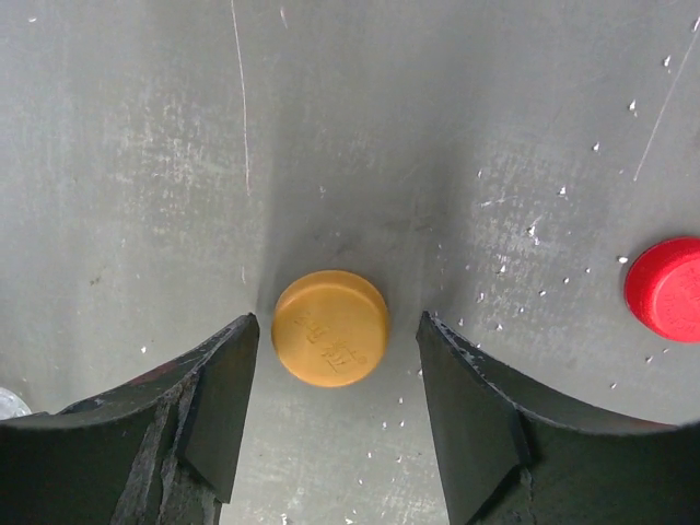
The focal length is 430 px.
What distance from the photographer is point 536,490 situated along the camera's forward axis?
0.204ft

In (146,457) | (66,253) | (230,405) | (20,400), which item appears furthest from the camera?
(20,400)

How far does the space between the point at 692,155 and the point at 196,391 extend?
0.496 ft

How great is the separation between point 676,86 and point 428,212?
7.9 centimetres

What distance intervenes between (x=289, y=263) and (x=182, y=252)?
0.130 ft

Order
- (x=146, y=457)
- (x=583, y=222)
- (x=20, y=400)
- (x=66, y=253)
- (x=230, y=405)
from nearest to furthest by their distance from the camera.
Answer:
(x=146, y=457) < (x=230, y=405) < (x=583, y=222) < (x=66, y=253) < (x=20, y=400)

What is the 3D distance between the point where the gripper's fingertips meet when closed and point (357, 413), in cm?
4.1

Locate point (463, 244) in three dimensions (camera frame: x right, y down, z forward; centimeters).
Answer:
(3.8, -0.7, 14.2)

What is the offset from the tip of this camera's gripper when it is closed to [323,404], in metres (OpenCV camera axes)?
(-0.007, 0.033, 0.017)

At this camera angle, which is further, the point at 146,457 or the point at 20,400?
the point at 20,400

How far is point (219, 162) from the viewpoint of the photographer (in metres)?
0.143

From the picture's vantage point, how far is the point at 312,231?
14.7cm

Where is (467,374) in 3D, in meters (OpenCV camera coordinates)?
(0.026, 0.024, 0.095)

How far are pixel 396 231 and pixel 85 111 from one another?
0.112 meters

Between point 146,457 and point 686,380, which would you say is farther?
point 686,380

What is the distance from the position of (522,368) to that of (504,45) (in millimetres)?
106

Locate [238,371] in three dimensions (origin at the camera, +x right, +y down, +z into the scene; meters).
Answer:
(-0.032, 0.030, 0.122)

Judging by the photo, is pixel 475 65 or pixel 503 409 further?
pixel 475 65

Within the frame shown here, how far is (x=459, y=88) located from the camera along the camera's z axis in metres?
0.129

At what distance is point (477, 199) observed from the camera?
137 millimetres

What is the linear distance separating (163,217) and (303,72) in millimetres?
70

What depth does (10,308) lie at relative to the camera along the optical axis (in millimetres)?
170

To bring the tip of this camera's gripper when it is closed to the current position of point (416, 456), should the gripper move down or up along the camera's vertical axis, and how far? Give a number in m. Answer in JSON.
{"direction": "down", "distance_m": 0.055}

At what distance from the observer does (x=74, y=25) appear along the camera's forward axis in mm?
136

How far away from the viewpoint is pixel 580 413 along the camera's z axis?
0.231 feet

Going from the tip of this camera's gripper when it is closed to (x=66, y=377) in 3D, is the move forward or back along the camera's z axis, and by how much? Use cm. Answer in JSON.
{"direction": "forward", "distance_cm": 2.8}

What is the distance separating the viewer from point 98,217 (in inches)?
6.06
